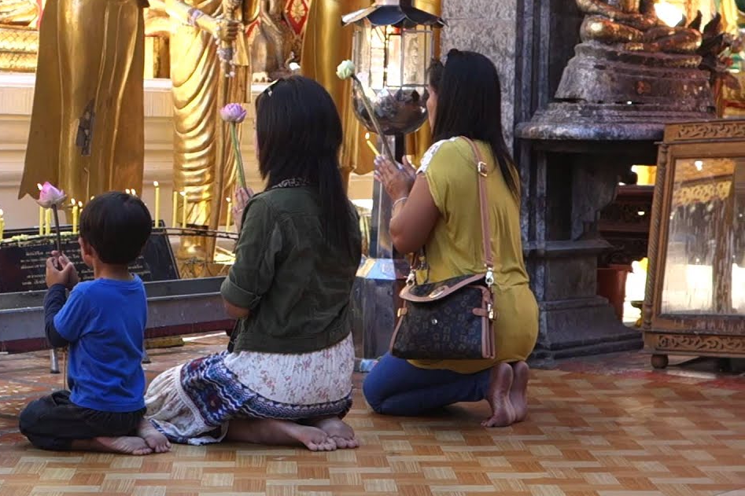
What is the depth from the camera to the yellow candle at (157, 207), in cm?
610.9
